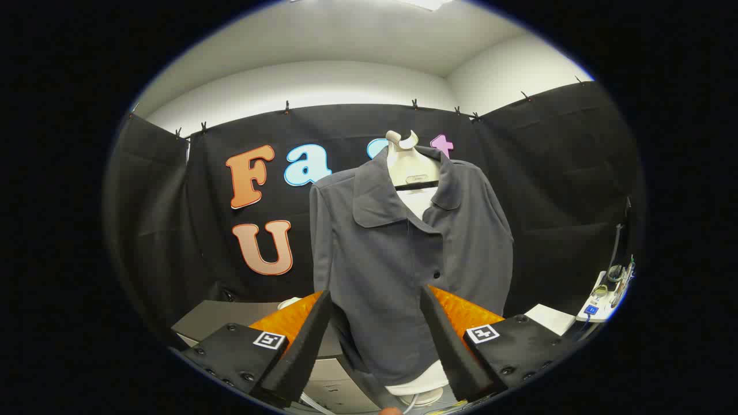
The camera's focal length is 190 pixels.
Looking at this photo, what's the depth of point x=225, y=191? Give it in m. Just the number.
0.751
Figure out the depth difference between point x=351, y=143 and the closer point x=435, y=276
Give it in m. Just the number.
0.619
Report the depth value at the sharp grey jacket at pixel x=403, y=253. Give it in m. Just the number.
0.323
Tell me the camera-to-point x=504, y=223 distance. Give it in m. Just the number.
0.363
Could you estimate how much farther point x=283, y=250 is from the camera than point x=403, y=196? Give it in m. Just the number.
0.510
